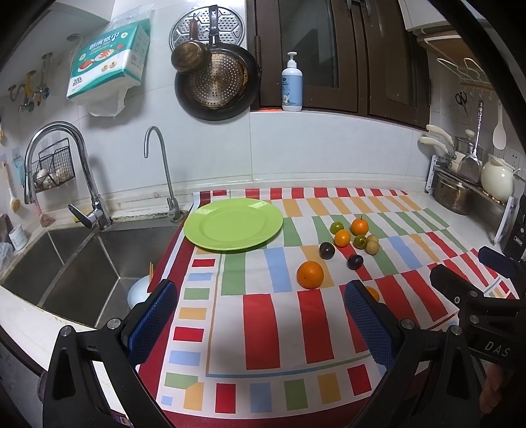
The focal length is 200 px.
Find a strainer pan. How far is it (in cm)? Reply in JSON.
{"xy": [218, 93], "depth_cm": 42.4}
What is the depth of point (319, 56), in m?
0.474
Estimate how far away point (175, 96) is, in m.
0.446
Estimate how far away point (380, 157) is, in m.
0.586
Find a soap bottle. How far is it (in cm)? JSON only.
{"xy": [291, 76], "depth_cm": 45.0}
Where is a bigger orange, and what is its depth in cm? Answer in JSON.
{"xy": [309, 275], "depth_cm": 27.8}
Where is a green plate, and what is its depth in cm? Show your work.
Pixel: (225, 225)
Opposite edges: (183, 229), (282, 219)
Span in the image = sqrt((282 - 183)^2 + (229 - 219)^2) = 100 px
Real span ≈ 22.0 cm
Distance = focal length * real span / span in the image = 200 * 22.0 / 100 = 44.0 cm
